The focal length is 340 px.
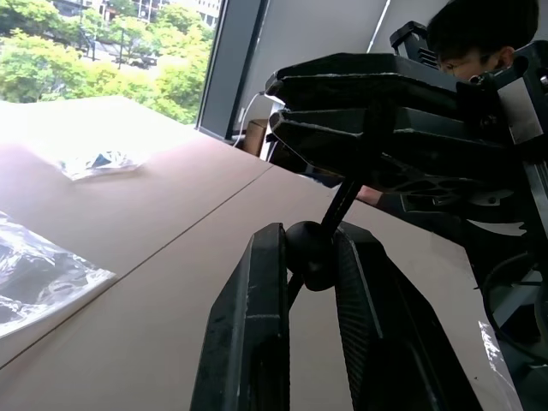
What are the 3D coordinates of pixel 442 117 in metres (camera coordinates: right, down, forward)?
(0.045, -0.024, 0.091)

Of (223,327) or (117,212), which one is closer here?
(223,327)

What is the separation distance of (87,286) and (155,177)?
0.228m

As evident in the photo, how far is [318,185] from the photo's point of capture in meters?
0.643

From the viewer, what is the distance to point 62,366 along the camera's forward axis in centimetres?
22.1

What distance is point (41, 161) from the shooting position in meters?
0.419

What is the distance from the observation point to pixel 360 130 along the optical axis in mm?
82

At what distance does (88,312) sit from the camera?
0.259 m

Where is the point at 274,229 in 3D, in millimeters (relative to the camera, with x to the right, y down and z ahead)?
(0, 6, 93)

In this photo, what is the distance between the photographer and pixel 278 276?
7.1cm

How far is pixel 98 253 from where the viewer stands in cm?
31.2

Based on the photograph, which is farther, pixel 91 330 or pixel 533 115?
pixel 91 330

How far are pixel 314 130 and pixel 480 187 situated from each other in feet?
0.200

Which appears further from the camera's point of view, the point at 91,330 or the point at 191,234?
the point at 191,234

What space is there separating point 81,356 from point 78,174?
255 millimetres

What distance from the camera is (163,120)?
2.361ft

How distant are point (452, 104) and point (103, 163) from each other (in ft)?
1.474
